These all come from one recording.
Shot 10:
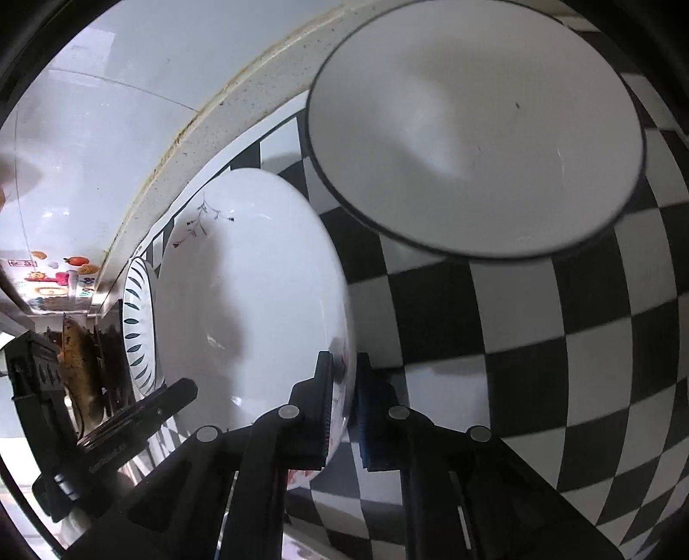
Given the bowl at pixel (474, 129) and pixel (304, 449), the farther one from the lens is the bowl at pixel (474, 129).
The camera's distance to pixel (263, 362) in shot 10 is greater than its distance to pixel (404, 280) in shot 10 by 1.8 in.
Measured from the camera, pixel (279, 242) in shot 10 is 5.9 in away.
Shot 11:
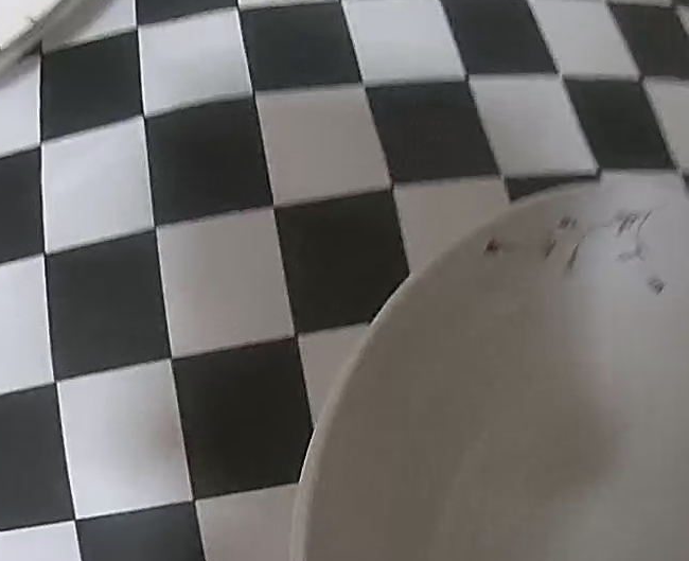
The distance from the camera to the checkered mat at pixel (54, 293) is 8.3 in.
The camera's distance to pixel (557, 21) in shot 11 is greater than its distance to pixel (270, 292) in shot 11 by 2.0 in.
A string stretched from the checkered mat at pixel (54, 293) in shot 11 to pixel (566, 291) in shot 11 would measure 6.6 in.
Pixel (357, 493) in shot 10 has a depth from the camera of 5.0 in.
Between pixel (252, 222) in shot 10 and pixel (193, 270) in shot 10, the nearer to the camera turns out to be pixel (252, 222) in shot 10.
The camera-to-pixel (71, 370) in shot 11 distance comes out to 8.0 in.
